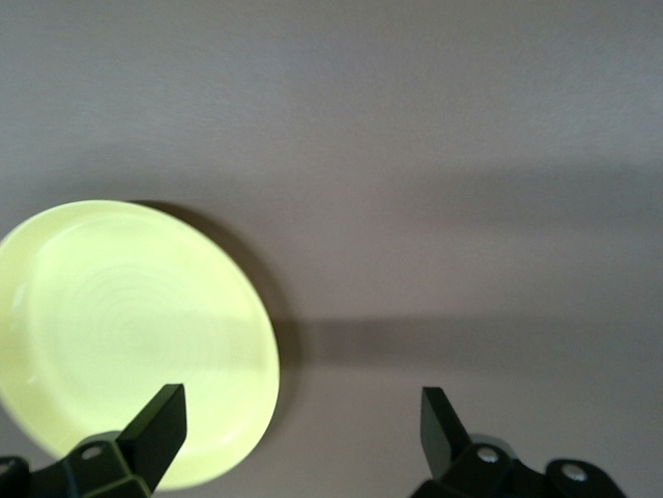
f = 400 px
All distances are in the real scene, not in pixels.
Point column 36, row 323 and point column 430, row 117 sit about 261 millimeters from each other.
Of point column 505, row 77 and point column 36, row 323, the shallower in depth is point column 505, row 77.
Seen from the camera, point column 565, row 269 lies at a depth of 205 millimeters.
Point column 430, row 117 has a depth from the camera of 195 millimeters.
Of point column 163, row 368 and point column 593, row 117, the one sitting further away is point column 163, row 368.
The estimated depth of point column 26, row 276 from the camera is 236 millimeters.
